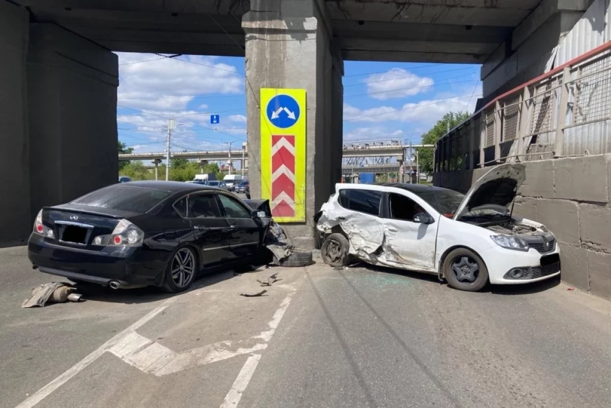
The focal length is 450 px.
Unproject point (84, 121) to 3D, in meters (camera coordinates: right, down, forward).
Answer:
(-7.18, -2.67, 14.66)

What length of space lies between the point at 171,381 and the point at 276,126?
7316mm

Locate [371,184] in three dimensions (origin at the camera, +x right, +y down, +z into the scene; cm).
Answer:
(126, -36, 856)

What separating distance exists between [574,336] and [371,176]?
7018 cm

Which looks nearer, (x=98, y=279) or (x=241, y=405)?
(x=241, y=405)

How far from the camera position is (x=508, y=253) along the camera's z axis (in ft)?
20.8

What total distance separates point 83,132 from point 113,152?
1.94 metres

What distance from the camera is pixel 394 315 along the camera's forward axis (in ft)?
18.2

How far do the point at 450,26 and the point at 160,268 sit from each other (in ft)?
41.3

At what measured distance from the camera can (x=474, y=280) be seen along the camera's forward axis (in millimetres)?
6695

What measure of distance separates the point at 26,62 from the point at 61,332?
11.0 metres

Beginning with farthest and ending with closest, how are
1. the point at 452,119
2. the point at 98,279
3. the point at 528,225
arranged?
the point at 452,119 > the point at 528,225 > the point at 98,279

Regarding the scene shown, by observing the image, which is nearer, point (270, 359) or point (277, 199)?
point (270, 359)

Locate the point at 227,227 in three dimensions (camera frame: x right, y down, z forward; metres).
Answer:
(-1.29, 0.39, 7.48)

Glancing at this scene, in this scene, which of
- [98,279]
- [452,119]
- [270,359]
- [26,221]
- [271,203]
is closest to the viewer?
[270,359]

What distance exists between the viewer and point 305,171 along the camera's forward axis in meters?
10.4

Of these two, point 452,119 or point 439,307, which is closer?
point 439,307

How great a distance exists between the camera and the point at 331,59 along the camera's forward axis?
48.1ft

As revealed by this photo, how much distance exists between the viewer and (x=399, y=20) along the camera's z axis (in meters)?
14.0

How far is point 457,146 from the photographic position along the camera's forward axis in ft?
54.2

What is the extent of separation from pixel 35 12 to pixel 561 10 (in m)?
14.1

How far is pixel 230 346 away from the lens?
4504 mm

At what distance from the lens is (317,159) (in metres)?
10.8
